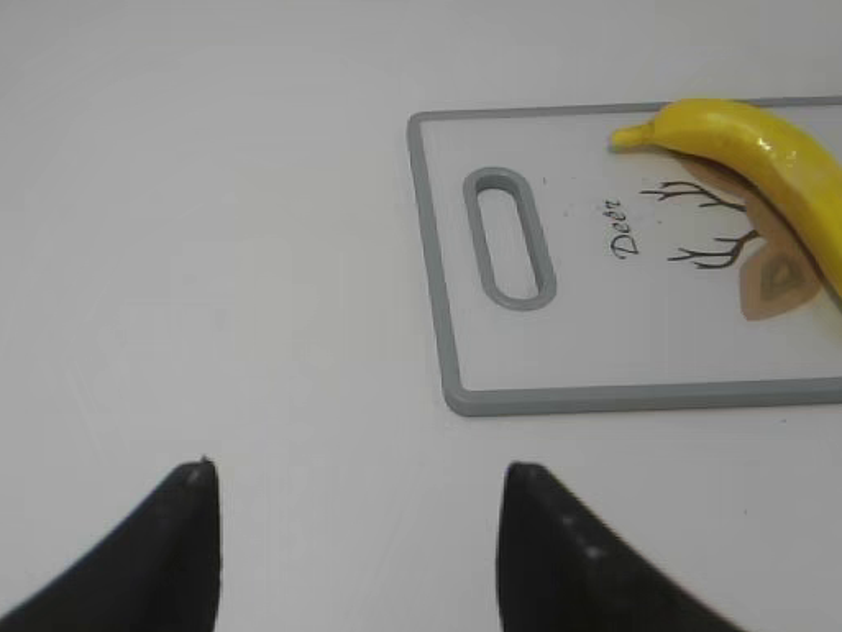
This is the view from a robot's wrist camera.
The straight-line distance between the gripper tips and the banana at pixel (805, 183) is 42.0 cm.
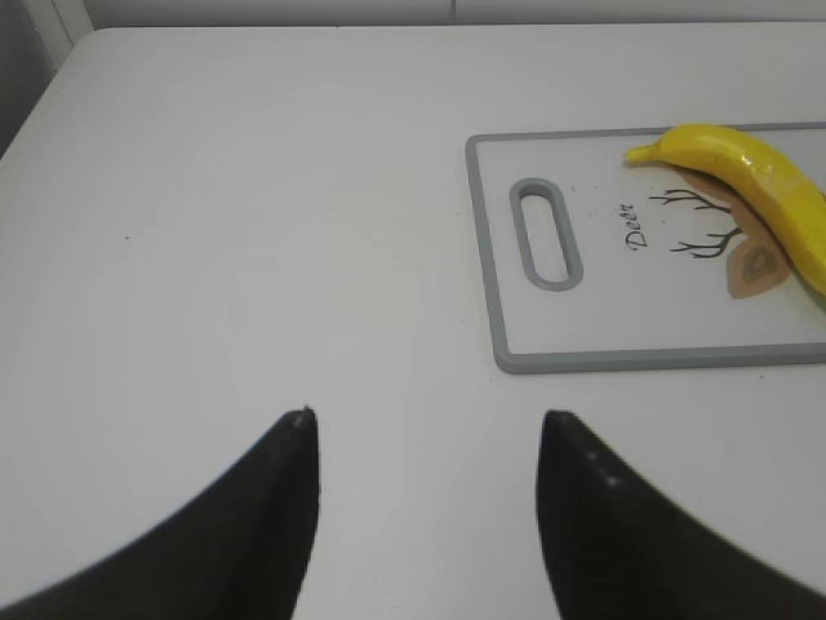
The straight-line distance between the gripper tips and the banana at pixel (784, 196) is 41.6 cm.
